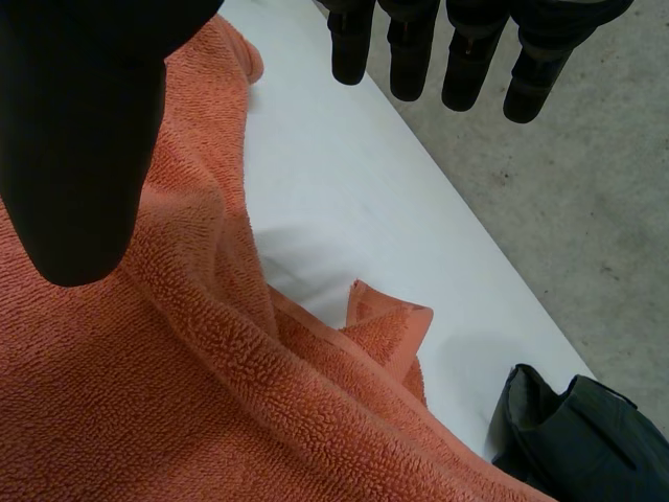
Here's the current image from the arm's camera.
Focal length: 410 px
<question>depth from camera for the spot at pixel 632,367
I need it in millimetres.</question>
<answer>607 mm</answer>
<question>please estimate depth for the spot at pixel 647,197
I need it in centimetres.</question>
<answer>56.7 cm</answer>
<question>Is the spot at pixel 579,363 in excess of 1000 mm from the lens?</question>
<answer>no</answer>
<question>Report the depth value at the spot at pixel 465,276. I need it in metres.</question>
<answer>0.496 m</answer>
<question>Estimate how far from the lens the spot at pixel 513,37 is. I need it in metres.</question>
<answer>0.625 m</answer>
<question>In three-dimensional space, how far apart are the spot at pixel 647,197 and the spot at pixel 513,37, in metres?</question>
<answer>0.305 m</answer>
